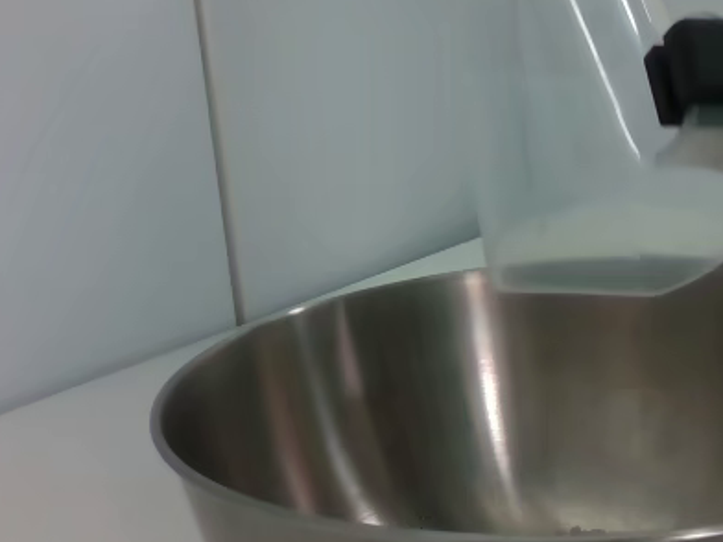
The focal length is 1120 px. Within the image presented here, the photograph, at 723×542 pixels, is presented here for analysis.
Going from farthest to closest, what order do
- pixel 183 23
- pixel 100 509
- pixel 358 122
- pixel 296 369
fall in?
pixel 358 122 > pixel 183 23 > pixel 100 509 > pixel 296 369

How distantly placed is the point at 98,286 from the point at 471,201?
0.40m

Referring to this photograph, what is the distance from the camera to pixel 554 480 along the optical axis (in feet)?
1.30

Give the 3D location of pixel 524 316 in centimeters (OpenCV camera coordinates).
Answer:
(5.9, 1.6, 40.7)

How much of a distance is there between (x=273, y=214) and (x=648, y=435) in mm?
432

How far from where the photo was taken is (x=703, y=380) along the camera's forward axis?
0.38m

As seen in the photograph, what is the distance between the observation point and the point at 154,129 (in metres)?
0.69

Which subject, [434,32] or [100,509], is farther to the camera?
[434,32]

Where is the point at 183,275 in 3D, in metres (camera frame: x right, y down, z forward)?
(-0.115, 0.003, 0.720)

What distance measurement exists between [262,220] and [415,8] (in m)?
0.23

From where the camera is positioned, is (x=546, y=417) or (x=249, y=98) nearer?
(x=546, y=417)

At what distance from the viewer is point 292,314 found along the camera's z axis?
1.275 feet

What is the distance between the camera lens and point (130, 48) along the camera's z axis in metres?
0.67

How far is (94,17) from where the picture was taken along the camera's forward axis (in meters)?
0.65

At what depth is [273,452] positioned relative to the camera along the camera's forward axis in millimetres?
358

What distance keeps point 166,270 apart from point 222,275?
49 millimetres

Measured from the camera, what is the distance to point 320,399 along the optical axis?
38.2 cm
